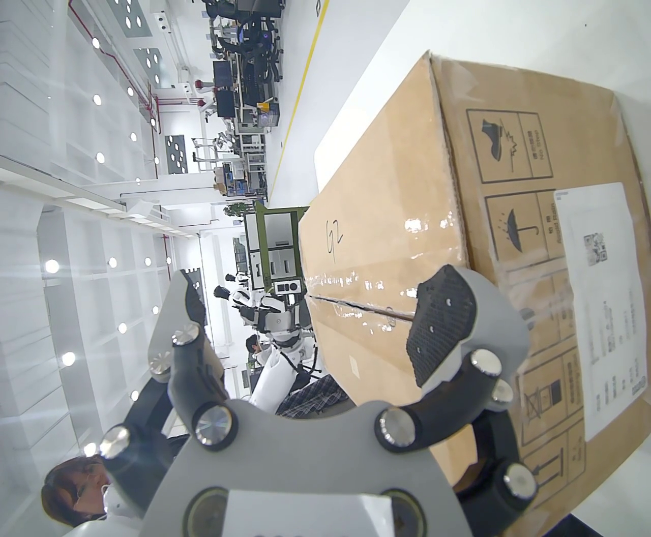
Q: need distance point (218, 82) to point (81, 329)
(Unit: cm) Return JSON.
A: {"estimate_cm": 477.7}
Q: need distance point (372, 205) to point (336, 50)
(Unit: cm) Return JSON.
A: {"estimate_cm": 231.2}
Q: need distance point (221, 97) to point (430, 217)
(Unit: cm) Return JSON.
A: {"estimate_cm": 494.3}
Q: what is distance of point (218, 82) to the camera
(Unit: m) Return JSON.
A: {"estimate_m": 3.825}
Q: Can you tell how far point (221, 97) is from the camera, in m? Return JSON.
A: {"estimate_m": 3.916}
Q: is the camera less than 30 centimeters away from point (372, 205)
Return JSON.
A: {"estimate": true}
